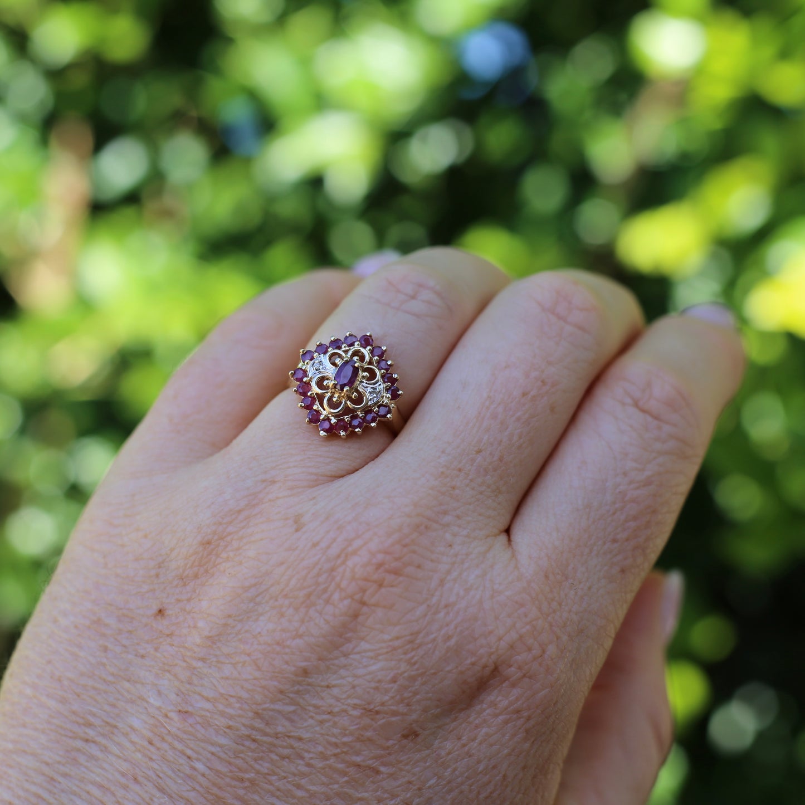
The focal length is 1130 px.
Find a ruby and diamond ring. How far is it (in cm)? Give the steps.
Position in the image: (346, 385)
Edge pixels: (291, 378), (401, 390)
Apparent span = √((401 - 291)² + (390 - 378)²) = 111 px
True span ≈ 1.5 cm
Depth = focal length · true span / apparent span = 1130 · 1.5 / 111 = 15.3 cm
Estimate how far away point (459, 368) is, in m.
0.16
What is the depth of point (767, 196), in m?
0.18
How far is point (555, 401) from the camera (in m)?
0.15
